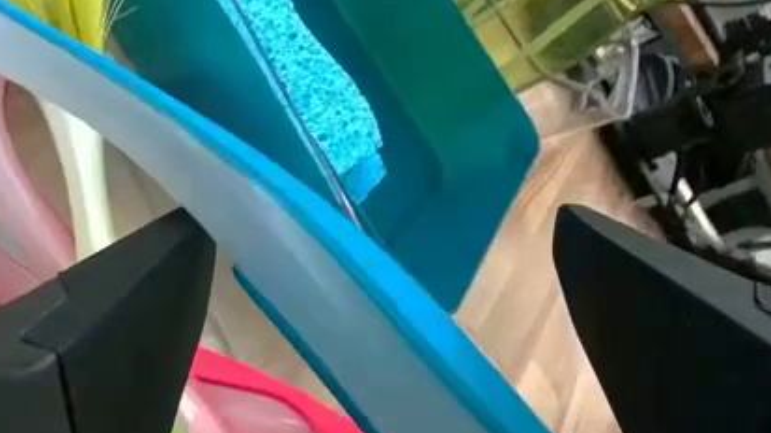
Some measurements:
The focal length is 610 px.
[request] Looking at this image, is the blue sponge to the left of the gripper?
[reply] yep
[request] Would a 10 in forward shift leave the gripper's fingertips beyond the blue sponge?
[reply] yep
